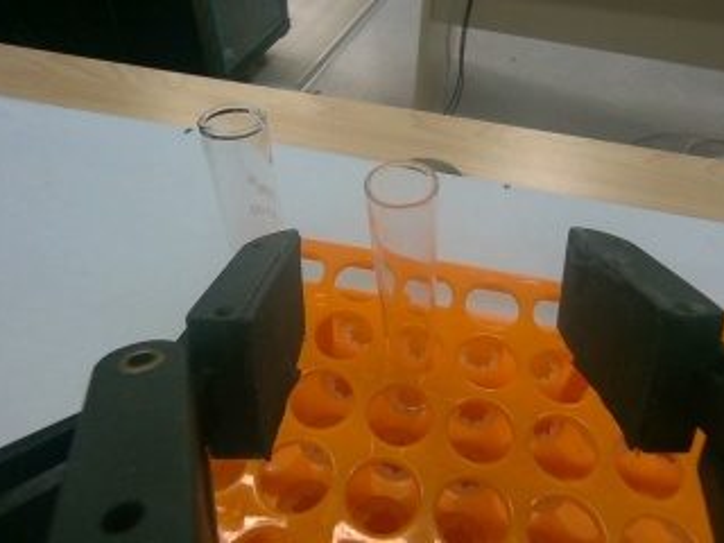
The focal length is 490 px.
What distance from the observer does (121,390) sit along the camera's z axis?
65 mm

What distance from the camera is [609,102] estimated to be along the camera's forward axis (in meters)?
1.729

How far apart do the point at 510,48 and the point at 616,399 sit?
2244 mm

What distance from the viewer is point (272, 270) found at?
0.085m

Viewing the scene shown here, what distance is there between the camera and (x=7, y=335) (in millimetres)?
215

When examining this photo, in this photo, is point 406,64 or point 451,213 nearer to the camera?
point 451,213

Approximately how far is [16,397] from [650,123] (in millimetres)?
1919

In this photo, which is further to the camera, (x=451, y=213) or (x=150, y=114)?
(x=150, y=114)

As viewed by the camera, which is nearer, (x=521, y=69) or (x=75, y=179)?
(x=75, y=179)

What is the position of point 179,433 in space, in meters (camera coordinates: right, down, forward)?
(-0.020, 0.018, 0.057)

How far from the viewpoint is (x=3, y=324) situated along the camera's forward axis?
8.62 inches

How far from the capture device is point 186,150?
0.305 m

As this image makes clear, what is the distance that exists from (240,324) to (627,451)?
0.372 ft

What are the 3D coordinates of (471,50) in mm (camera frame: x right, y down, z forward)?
(457, -914, 2003)

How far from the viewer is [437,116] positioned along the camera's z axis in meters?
0.372

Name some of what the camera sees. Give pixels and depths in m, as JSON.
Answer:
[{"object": "orange rack", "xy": [507, 431], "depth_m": 0.133}]

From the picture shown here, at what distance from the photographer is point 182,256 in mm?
245

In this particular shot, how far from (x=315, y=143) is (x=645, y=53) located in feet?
3.949
